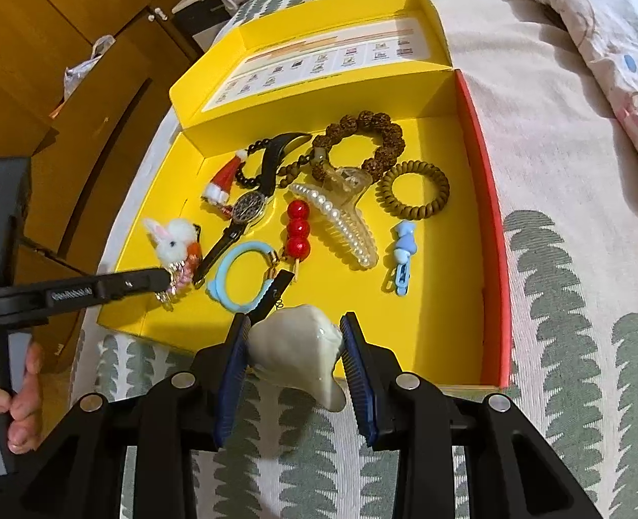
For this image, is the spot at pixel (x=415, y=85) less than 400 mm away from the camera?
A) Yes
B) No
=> A) Yes
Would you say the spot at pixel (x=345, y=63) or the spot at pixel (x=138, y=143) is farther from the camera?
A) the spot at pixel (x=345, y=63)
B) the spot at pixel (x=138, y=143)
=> B) the spot at pixel (x=138, y=143)
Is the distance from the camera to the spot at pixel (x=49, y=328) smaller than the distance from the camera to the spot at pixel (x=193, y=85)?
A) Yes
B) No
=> B) No
